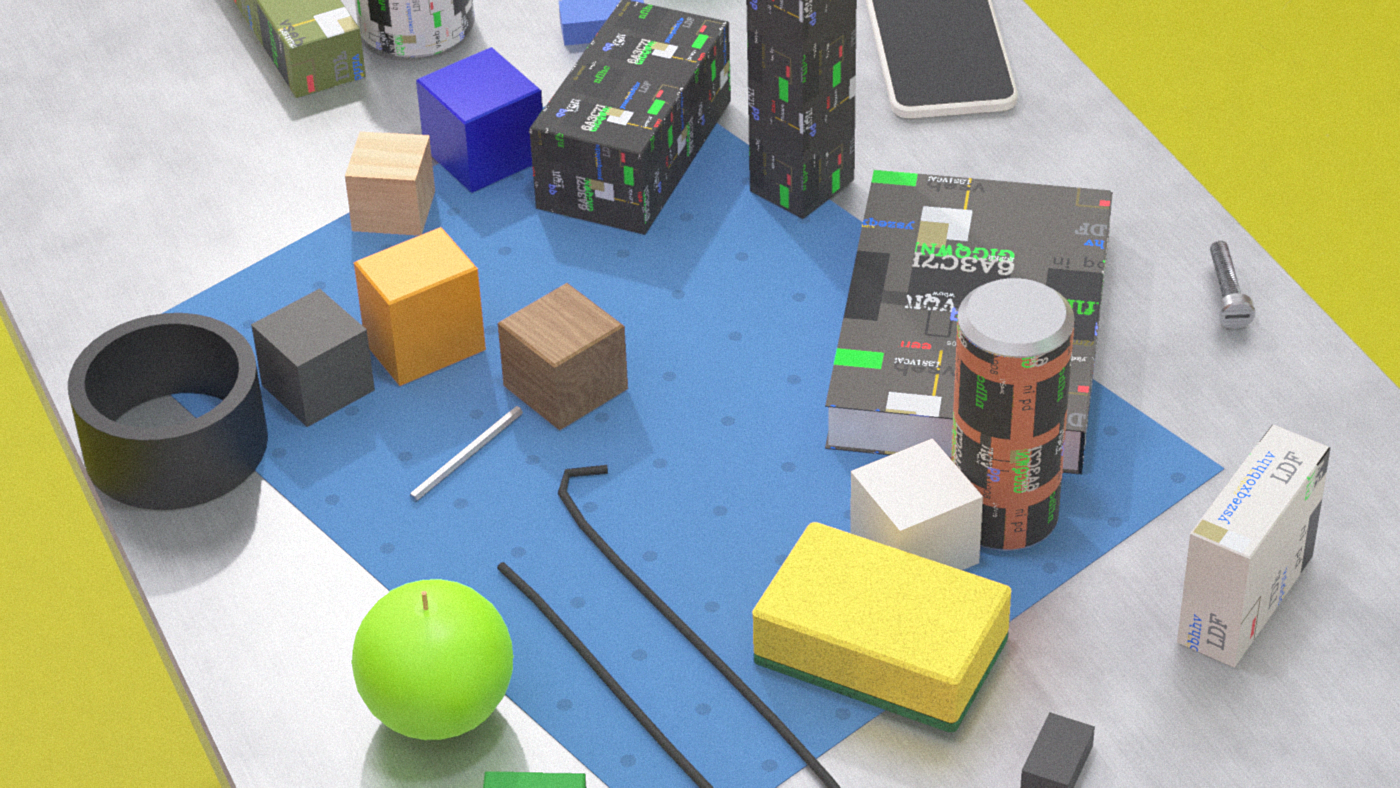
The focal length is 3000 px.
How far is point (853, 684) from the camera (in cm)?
136.7
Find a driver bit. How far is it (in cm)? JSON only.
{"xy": [465, 454], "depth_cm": 149.3}
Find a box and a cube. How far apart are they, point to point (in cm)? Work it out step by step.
Box: pixel (631, 116), depth ≈ 160.5 cm
Cube: pixel (313, 357), depth ≈ 149.3 cm
Offset across the image ≈ 20.3 cm
Depth offset = 160.5 − 149.3 = 11.2 cm
Distance = √(offset across the image² + depth offset²) = √(20.3² + 11.2²) = 23.2 cm
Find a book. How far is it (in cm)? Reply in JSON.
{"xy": [925, 288], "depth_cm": 153.7}
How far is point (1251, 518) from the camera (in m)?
1.351
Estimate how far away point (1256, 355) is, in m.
1.539
